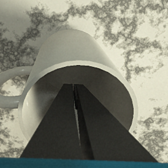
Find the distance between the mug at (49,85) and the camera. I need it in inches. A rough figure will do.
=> The mug at (49,85) sits about 9 inches away.
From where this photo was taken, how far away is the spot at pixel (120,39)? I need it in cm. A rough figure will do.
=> Roughly 23 centimetres from the viewpoint.
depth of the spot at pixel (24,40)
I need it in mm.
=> It's roughly 214 millimetres from the lens.
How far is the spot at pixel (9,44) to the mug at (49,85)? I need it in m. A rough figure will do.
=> The distance is about 0.07 metres.
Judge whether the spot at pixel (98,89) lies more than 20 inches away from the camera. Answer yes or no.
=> no
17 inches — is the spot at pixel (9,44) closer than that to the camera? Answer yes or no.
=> yes
